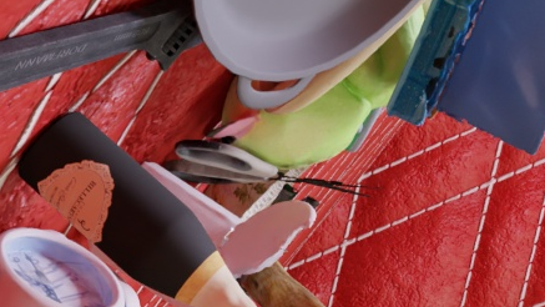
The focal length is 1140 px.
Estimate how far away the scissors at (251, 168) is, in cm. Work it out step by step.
Opposite edges: (169, 171), (358, 185)
Actual size parallel to the image plane: about 14.2 cm
Size in pixels = sqrt((358 - 169)^2 + (185 - 171)^2) = 190 px
Distance = focal length * actual size / size in pixels = 1140 * 14.2 / 190 = 85.2 cm
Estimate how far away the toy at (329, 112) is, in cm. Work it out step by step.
Opposite edges: (235, 143), (423, 24)
Actual size parallel to the image plane: about 17.1 cm
Size in pixels = sqrt((423 - 235)^2 + (143 - 24)^2) = 222 px
Distance = focal length * actual size / size in pixels = 1140 * 17.1 / 222 = 87.8 cm
